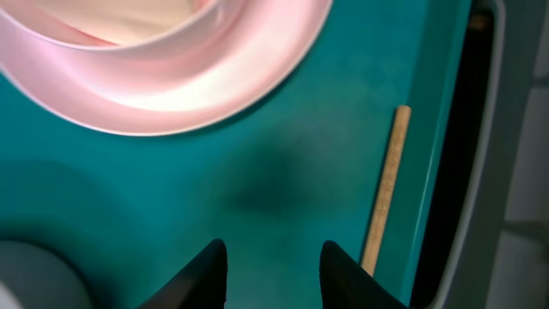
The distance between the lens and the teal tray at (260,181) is 6 in.
